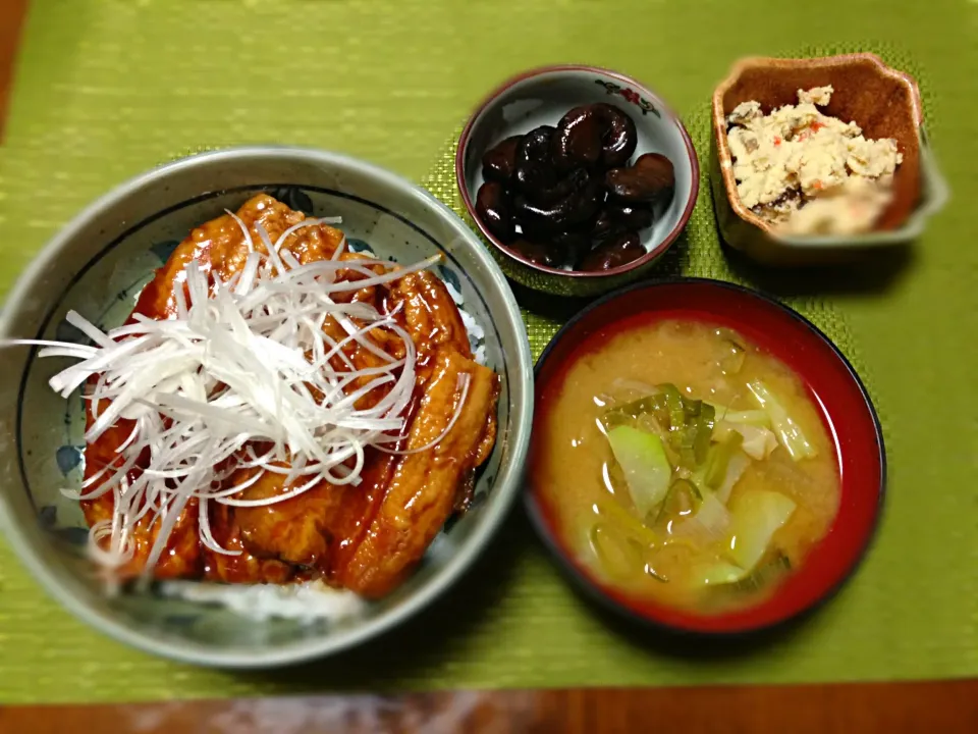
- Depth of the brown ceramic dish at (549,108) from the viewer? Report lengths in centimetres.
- ~35.2 centimetres
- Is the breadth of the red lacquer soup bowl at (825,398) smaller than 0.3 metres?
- Yes
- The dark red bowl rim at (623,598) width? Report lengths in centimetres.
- ~11.2 centimetres
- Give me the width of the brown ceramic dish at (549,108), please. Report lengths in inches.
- ~3.3 inches
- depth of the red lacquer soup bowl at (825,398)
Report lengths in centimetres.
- ~33.2 centimetres
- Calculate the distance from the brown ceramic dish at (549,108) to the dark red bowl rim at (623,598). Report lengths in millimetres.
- ~177 millimetres
